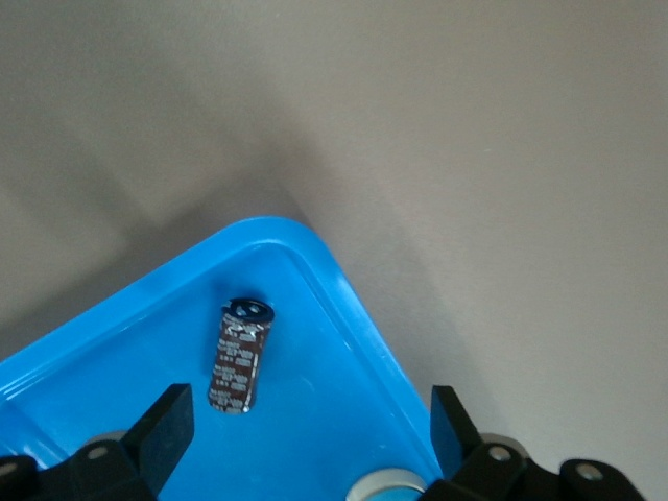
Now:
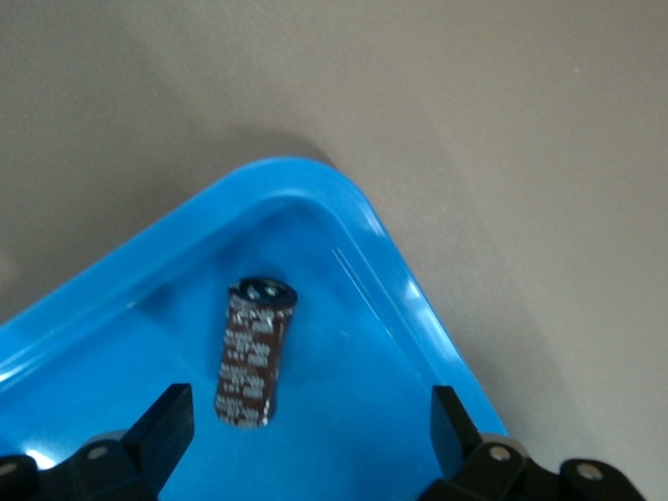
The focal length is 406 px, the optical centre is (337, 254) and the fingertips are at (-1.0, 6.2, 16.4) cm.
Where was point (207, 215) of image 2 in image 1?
[206, 257]
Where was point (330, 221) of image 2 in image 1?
[301, 261]
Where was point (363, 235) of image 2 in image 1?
[326, 274]
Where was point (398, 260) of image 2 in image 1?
[352, 294]
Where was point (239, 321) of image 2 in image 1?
[229, 333]
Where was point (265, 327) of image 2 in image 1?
[249, 337]
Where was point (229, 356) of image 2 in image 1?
[221, 358]
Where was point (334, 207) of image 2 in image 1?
[304, 252]
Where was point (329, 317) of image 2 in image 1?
[299, 328]
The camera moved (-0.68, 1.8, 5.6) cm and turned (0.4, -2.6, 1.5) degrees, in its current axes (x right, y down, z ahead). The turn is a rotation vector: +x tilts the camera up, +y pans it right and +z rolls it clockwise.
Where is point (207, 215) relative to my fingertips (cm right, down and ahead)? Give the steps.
Match in image 1: (206, 257)
Lens distortion: small
With the camera's turn undone = (206, 257) rotated by (-0.4, 2.6, -1.5) degrees = (226, 263)
Disparity in y = 263 - 215 = 48 px
Pixels from centre = 263 - 254 = 9 px
Depth = (focal length · move down - pixels from centre · move ahead) / disparity = (406 · 1.8 - 9 · 5.6) / 48 = (730.8 - 50.4) / 48 = 680.4 / 48 = 14.2 cm
Right of the camera = (x - centre x) · depth / focal length = (207 - 337) · 14.2 / 406 = -4.5 cm
Down from the camera = (y - centre y) · depth / focal length = (215 - 254) · 14.2 / 406 = -1.4 cm
From the fingertips = (right, down, depth) - fingertips = (-4.5, -1.4, 14.2) - (-1.0, 6.2, 16.4) = (-3.5, -7.6, -2.2) cm
Between the fingers? no
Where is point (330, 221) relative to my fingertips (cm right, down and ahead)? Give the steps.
Match in image 1: (301, 261)
Lens distortion: small
With the camera's turn undone = (301, 261) rotated by (-0.4, 2.6, -1.5) degrees = (320, 265)
Disparity in y = 265 - 221 = 44 px
Pixels from centre = 265 - 254 = 11 px
Depth = (focal length · move down - pixels from centre · move ahead) / disparity = (406 · 1.8 - 11 · 5.6) / 44 = (730.8 - 61.6) / 44 = 669.2 / 44 = 15.2 cm
Right of the camera = (x - centre x) · depth / focal length = (330 - 337) · 15.2 / 406 = -0.3 cm
Down from the camera = (y - centre y) · depth / focal length = (221 - 254) · 15.2 / 406 = -1.2 cm
From the fingertips = (right, down, depth) - fingertips = (-0.3, -1.2, 15.2) - (-1.0, 6.2, 16.4) = (0.7, -7.4, -1.2) cm
Between the fingers? no
